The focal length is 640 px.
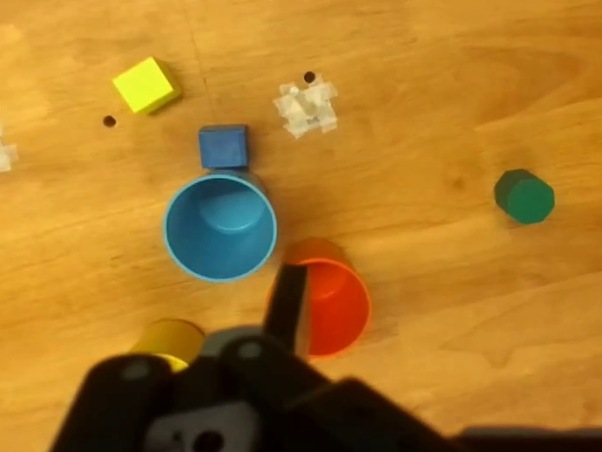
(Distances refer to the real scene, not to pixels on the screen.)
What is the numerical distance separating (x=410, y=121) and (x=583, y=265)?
0.203 metres

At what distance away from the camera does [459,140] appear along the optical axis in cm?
51.7

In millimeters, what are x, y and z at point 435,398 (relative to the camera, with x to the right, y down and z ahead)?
(124, 159, 583)

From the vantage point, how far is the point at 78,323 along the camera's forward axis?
0.561 m

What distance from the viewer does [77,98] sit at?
20.04 inches

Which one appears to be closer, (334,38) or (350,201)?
(334,38)

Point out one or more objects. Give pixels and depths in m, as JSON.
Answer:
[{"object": "orange cup", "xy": [341, 306], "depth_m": 0.527}, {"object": "blue block", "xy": [225, 147], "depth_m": 0.489}, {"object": "yellow cup", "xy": [169, 340], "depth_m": 0.508}, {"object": "yellow block", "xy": [146, 85], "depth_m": 0.477}, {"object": "green block", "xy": [527, 198], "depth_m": 0.490}]

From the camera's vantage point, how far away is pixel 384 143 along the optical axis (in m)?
0.517

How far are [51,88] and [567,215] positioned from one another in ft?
1.415

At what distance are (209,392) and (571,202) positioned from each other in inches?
19.23

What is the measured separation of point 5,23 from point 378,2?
27.9cm

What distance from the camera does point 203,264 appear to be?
0.474 meters

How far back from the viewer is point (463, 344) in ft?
1.864

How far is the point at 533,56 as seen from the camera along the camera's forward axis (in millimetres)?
498

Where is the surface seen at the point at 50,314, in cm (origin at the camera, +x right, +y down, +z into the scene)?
(-20.8, 7.4, 55.8)

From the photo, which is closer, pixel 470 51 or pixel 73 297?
pixel 470 51

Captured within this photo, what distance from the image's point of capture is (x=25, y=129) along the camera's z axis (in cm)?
51.5
